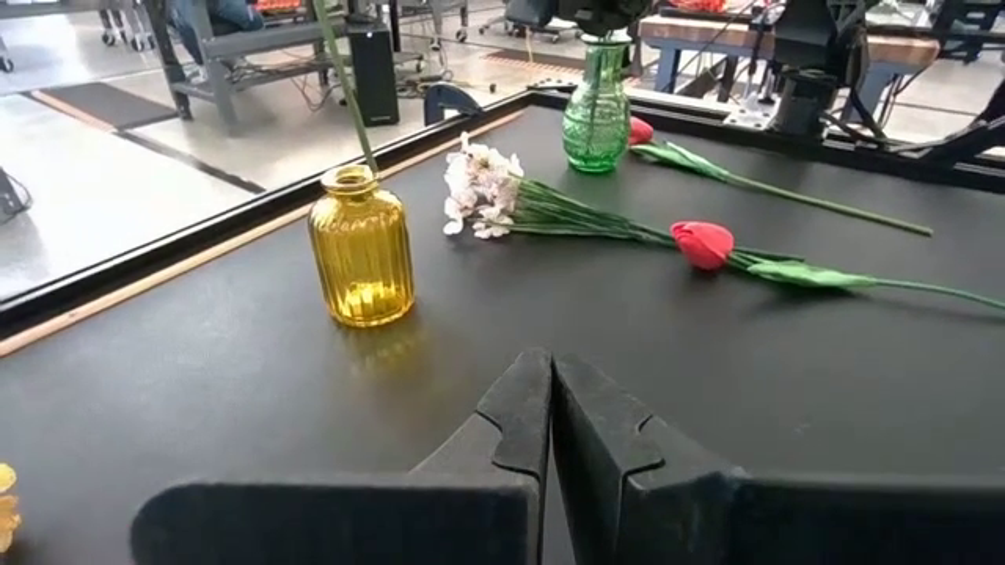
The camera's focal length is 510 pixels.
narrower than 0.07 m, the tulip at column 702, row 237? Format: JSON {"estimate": true}
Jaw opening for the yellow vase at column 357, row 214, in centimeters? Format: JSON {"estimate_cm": 6.0}
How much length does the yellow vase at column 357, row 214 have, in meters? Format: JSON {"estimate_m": 0.106}
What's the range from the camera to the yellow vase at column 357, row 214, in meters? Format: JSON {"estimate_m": 0.313}
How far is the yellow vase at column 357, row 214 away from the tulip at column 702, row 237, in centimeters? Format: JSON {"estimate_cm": 25.6}
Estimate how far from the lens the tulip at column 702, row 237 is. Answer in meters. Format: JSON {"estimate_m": 0.393}
